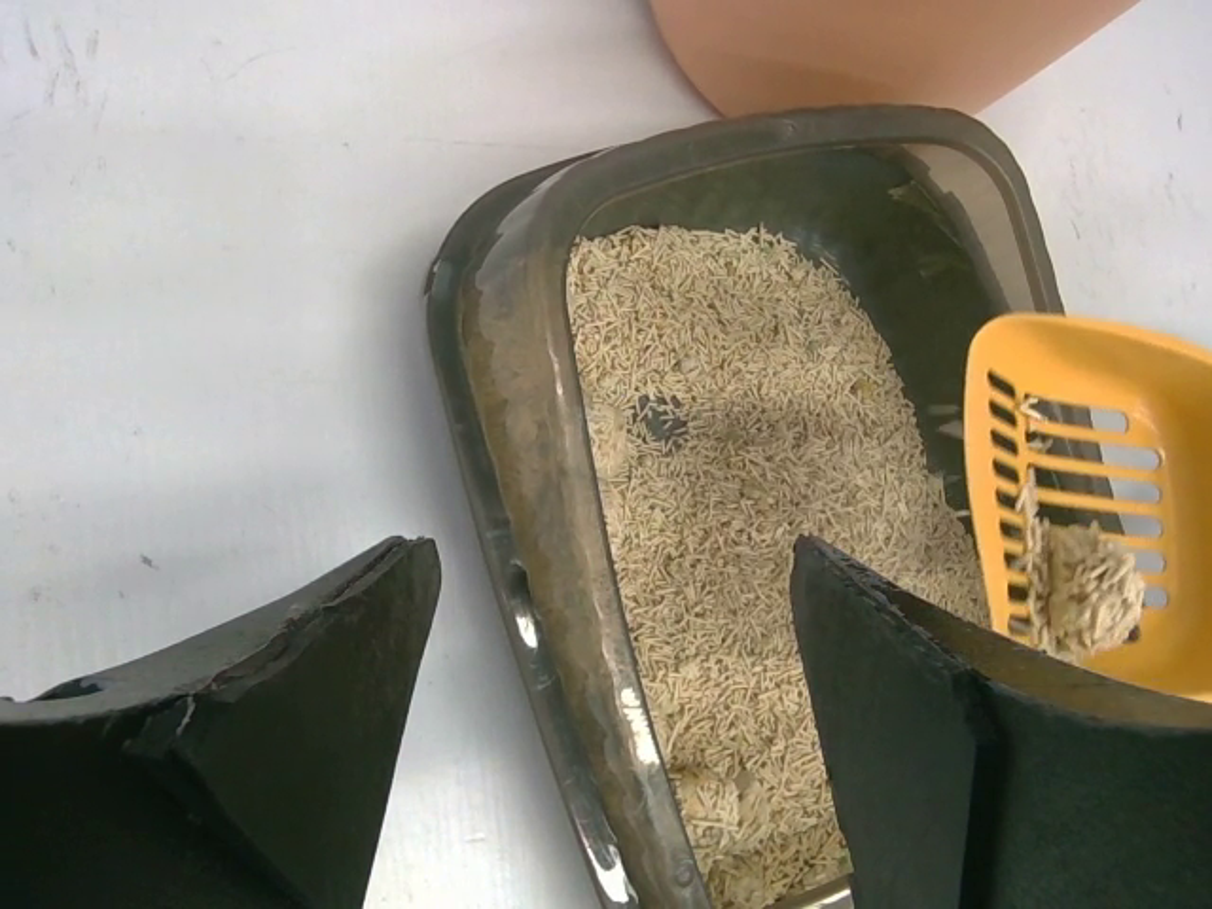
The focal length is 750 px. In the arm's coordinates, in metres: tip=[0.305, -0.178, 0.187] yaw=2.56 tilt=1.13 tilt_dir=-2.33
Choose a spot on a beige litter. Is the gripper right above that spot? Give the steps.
Beige litter: pixel (750, 415)
Going straight down, the gripper lands at: (496, 580)
Error right in the picture ≈ 0.126 m
Error up in the picture ≈ 0.083 m
Picture right, in the arm's axes = (cos(yaw), sin(yaw)) = (cos(2.56), sin(2.56)) = (-0.836, 0.549)
Picture up, in the arm's axes = (-sin(yaw), cos(yaw)) = (-0.549, -0.836)
Move = error right × picture right + error up × picture up = 0.126 × (-0.836, 0.549) + 0.083 × (-0.549, -0.836) = (-0.151, 0.000) m
New position = tip + move = (0.305, -0.178) + (-0.151, 0.000) = (0.154, -0.178) m
Length of the move = √((-0.151)² + 0.000²) = 0.151 m
Lined up (within 0.02 m)? 0.151 ≥ 0.02, so no
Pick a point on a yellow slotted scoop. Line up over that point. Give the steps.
Yellow slotted scoop: pixel (1087, 402)
Going straight down, the gripper lands at: (496, 580)
Error right in the picture ≈ 0.160 m
Error up in the picture ≈ 0.054 m
Picture right, in the arm's axes = (cos(yaw), sin(yaw)) = (cos(2.56), sin(2.56)) = (-0.836, 0.549)
Picture up, in the arm's axes = (-sin(yaw), cos(yaw)) = (-0.549, -0.836)
Move = error right × picture right + error up × picture up = 0.160 × (-0.836, 0.549) + 0.054 × (-0.549, -0.836) = (-0.163, 0.043) m
New position = tip + move = (0.305, -0.178) + (-0.163, 0.043) = (0.142, -0.135) m
Length of the move = √((-0.163)² + 0.043²) = 0.169 m
Lined up to begin with (within 0.02 m)? 0.169 ≥ 0.02, so no
